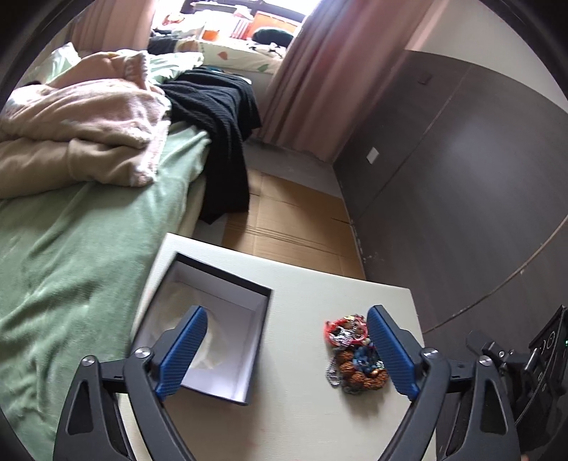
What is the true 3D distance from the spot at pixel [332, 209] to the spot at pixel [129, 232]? 116.4 centimetres
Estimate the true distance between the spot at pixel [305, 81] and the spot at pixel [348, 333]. 139.8 centimetres
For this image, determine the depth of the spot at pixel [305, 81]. 106.7 centimetres
